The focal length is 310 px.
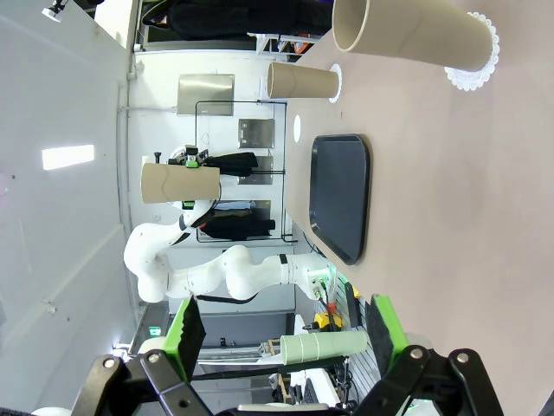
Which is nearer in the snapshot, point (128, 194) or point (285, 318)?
point (128, 194)

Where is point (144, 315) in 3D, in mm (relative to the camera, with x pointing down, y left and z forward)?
(1571, 2139, 4500)

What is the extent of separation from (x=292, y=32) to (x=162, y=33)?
259.7 centimetres

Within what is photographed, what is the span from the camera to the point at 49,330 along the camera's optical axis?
1.868 meters

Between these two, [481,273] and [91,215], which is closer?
[481,273]

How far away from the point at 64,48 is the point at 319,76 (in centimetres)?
254.0

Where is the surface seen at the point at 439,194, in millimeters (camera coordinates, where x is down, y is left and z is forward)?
(-29, -206, 362)

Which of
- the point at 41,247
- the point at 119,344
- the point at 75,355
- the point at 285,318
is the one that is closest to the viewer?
the point at 41,247

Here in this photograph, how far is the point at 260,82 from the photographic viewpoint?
4.167m

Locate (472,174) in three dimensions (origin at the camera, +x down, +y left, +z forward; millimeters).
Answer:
(-48, -217, 301)

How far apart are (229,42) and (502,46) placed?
454.4 cm

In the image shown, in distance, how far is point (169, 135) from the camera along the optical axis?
4.068 metres

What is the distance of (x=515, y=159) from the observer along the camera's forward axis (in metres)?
0.236

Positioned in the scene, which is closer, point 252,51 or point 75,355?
point 75,355

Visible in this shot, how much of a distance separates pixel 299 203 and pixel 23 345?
6.733 ft

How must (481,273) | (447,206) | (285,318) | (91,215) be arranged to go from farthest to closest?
(285,318) > (91,215) > (447,206) > (481,273)

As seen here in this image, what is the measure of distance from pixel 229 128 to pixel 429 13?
4.218 meters

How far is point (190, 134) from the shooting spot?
4.126m

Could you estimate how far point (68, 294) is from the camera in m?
2.300

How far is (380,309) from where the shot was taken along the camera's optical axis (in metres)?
0.115

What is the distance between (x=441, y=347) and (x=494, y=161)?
0.242m

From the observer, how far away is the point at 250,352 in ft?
14.402

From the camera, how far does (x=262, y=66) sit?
4.129m
